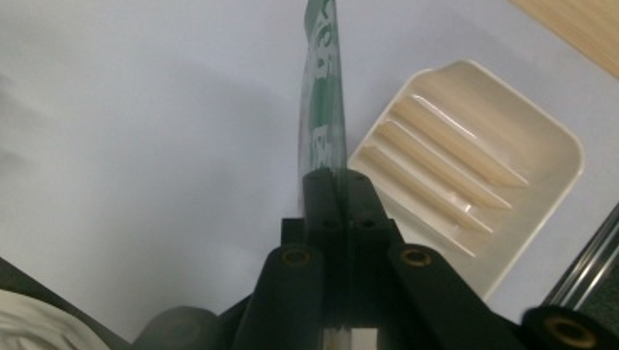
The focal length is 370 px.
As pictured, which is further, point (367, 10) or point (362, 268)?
point (367, 10)

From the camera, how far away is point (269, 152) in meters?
0.362

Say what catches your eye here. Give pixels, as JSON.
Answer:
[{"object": "packet", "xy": [322, 101]}]

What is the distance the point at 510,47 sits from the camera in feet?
1.173

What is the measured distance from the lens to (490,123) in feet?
1.114

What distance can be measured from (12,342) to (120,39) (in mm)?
394

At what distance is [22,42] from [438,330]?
448mm

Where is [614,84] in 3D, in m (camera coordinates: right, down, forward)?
(0.298, -0.088, 0.363)

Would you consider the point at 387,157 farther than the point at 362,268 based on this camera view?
Yes

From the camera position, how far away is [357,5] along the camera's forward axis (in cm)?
35.1

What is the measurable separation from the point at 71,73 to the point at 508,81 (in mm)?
429

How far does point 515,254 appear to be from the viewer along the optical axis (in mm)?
282

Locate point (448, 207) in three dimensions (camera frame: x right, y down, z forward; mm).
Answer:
(132, 31, 351)

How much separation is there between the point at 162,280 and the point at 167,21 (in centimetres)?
25.9

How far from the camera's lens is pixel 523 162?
0.333m

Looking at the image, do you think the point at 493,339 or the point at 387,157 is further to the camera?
the point at 387,157

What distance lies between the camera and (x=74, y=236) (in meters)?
0.368

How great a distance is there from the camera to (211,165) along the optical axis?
362 mm
